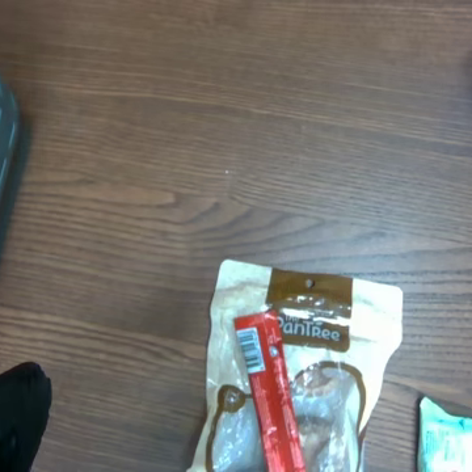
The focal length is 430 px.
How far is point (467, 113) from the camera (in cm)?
39.3
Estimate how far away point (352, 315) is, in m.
0.342
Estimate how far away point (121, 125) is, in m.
0.387
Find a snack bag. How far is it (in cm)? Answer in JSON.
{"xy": [340, 312], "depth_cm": 34.1}
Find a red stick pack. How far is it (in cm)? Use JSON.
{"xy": [258, 328], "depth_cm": 32.5}
